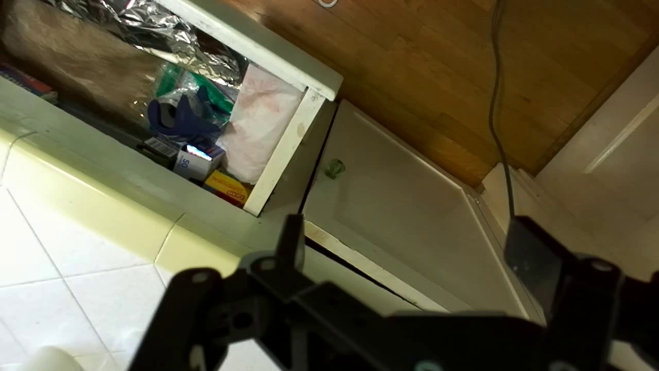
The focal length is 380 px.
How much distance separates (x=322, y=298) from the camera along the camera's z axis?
0.092m

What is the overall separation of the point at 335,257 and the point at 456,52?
85.1cm

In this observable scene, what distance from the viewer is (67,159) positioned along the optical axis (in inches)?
13.82

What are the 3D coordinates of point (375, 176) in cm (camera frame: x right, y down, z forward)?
(8.9, -2.1, 77.8)

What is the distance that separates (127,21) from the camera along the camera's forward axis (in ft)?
1.441

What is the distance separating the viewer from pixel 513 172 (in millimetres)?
1169

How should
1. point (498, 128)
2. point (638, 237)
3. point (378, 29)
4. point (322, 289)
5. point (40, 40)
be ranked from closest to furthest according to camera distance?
point (322, 289)
point (40, 40)
point (638, 237)
point (378, 29)
point (498, 128)

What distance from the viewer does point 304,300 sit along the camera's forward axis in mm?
91

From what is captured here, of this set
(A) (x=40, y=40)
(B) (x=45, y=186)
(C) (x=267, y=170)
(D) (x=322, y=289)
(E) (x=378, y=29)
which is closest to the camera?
(D) (x=322, y=289)

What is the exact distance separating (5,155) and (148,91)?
0.655 ft

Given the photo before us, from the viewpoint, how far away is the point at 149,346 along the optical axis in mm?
83

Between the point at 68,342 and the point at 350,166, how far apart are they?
507mm

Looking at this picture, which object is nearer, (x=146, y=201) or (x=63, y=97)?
(x=146, y=201)

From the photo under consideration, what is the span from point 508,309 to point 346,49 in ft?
2.734

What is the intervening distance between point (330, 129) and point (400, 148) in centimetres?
34.5

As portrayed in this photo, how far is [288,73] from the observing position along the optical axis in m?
0.391

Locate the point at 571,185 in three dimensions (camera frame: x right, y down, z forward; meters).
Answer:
(0.661, -0.006, 1.045)

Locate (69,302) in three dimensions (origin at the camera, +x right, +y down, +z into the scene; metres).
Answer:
(-0.289, 0.126, 0.416)

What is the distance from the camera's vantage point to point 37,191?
0.355 metres

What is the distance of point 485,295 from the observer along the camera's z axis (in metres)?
0.620

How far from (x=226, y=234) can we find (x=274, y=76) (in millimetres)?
184

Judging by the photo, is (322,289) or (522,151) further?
(522,151)
